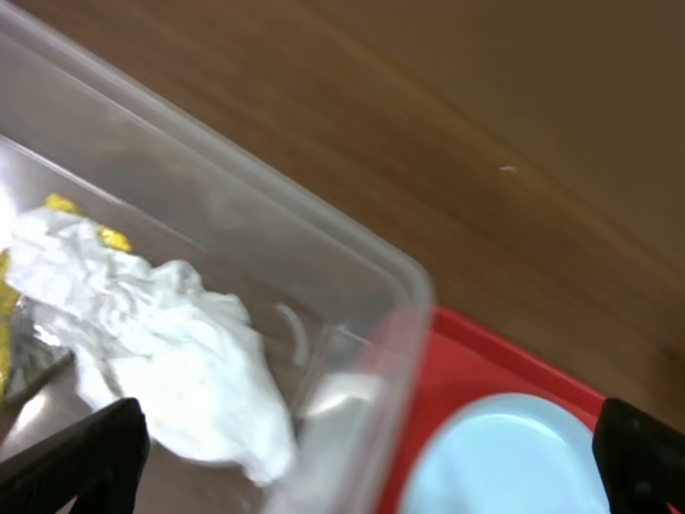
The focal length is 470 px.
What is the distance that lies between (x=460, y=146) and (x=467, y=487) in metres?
0.252

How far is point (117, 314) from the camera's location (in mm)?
223

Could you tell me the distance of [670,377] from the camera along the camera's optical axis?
38.4cm

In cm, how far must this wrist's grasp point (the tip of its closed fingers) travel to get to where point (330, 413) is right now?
14.0

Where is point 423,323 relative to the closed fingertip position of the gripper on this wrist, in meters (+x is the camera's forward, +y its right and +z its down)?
(0.106, 0.030, -0.005)

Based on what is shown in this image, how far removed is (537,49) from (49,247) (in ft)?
1.012

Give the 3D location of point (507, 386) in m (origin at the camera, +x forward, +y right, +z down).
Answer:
(0.319, 0.117, 0.091)

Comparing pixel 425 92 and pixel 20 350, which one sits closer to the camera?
pixel 20 350

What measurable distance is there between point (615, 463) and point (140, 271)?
0.715 feet

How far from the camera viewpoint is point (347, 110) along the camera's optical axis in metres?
0.342

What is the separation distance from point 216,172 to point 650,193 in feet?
1.142

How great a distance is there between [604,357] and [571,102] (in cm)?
20.5

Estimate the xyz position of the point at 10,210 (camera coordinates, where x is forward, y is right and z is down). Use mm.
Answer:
(245, -168, -24)

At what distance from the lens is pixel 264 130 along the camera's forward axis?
31.3 centimetres

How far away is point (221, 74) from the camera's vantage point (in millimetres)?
313

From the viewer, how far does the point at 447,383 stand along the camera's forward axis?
0.993 ft

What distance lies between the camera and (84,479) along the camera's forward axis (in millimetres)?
79

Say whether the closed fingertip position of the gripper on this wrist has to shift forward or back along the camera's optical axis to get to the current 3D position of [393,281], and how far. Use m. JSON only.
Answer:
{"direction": "forward", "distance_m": 0.117}

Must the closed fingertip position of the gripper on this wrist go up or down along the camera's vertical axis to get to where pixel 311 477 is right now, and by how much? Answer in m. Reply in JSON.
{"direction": "down", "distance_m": 0.064}

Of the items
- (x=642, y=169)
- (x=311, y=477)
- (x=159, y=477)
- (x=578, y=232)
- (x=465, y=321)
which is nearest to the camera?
(x=311, y=477)

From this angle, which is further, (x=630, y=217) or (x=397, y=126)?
(x=630, y=217)

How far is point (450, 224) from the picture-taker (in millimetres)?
346

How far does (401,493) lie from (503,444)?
78 mm

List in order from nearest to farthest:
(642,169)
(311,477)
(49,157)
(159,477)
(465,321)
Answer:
(311,477), (159,477), (49,157), (465,321), (642,169)

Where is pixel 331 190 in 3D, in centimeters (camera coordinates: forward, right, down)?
(31.7, -0.7, -4.5)

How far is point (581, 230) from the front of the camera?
1.300 feet

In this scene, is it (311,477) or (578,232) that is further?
(578,232)
